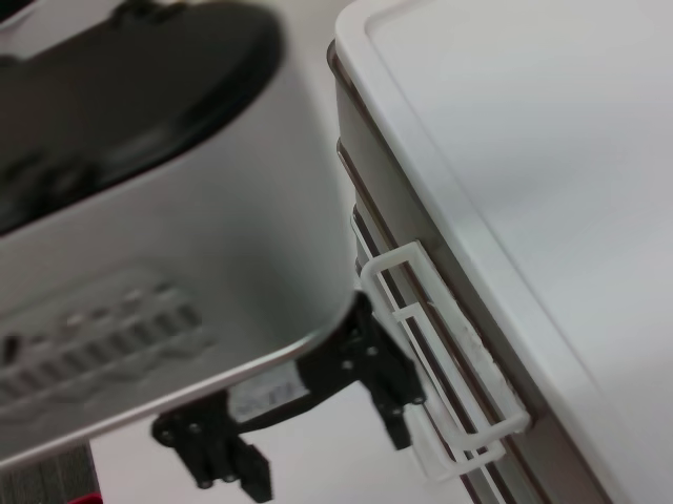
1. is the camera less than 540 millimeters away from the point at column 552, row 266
yes
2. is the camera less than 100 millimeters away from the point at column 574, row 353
no
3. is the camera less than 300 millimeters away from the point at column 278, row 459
no
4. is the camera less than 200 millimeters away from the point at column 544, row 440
no
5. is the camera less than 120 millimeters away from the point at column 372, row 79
no
